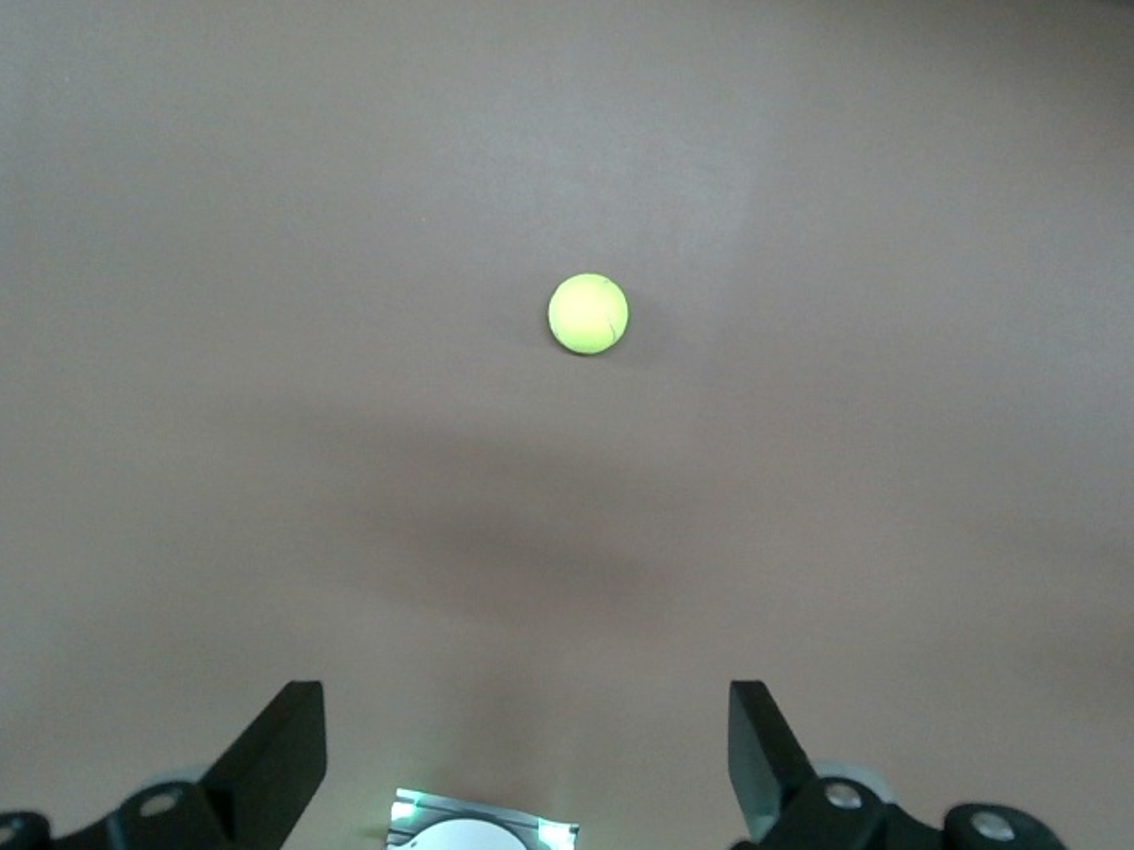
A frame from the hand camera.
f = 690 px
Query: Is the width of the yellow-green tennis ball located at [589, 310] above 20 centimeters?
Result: no
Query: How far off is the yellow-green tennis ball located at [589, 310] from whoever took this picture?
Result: 55.6 centimeters
